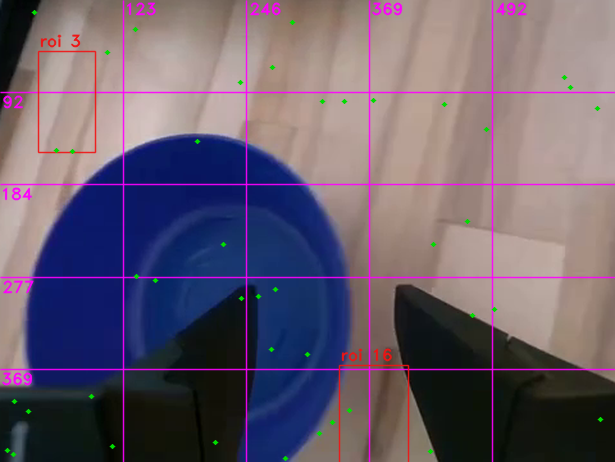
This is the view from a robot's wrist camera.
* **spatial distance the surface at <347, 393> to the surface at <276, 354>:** 31 millimeters
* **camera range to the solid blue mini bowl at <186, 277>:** 182 millimeters
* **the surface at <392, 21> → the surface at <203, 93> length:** 93 millimeters
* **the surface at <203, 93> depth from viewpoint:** 201 millimeters
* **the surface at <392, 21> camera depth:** 185 millimeters
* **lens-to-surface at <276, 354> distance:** 165 millimeters
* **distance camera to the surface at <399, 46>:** 181 millimeters
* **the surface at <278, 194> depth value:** 160 millimeters
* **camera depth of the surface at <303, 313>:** 167 millimeters
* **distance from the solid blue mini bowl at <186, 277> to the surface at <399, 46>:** 137 millimeters
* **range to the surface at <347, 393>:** 157 millimeters
